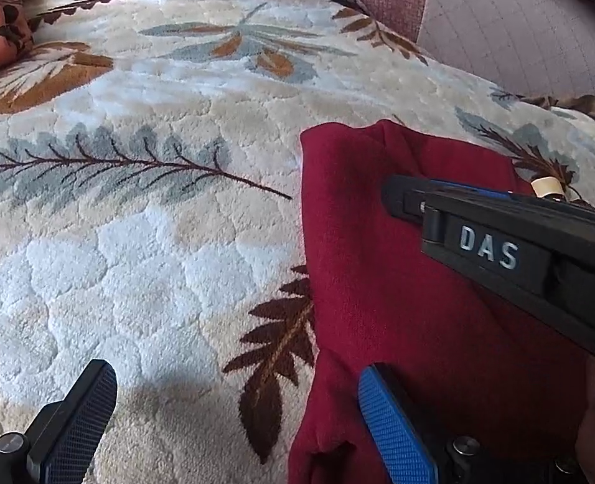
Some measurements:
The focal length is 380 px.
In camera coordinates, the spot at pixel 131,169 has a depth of 182 mm.
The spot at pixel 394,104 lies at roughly 280 mm from the camera.
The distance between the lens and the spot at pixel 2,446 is 57 mm.
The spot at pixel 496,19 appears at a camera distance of 366 mm.
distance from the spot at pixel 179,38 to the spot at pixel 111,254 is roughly 224 mm
